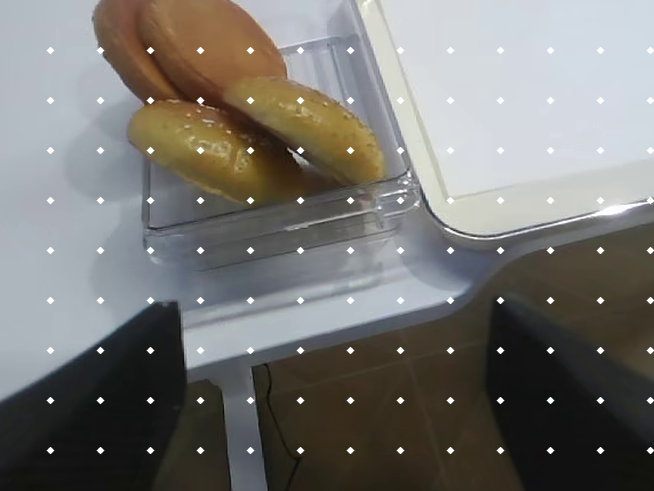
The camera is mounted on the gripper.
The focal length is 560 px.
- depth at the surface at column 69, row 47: 0.45 metres
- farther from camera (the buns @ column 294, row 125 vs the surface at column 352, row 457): the surface at column 352, row 457
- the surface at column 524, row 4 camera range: 0.41 metres
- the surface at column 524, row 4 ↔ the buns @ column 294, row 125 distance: 0.26 metres
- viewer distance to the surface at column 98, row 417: 0.08 metres
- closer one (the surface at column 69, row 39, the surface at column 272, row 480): the surface at column 69, row 39
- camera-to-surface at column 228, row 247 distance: 0.28 metres
